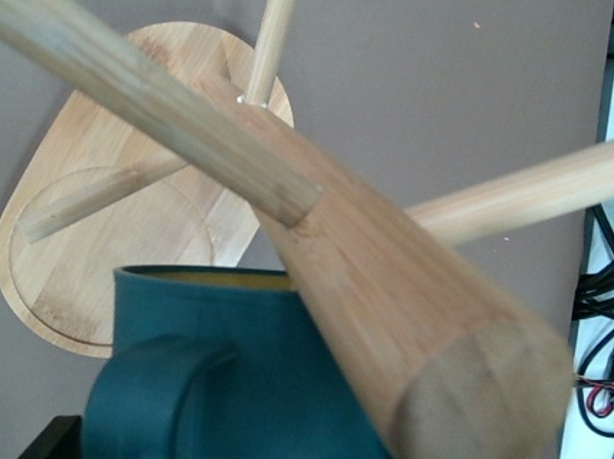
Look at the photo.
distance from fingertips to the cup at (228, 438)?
Distance is 6 cm.

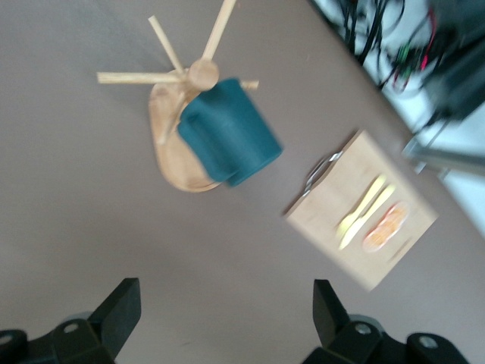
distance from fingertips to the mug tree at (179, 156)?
Distance is 40 cm.

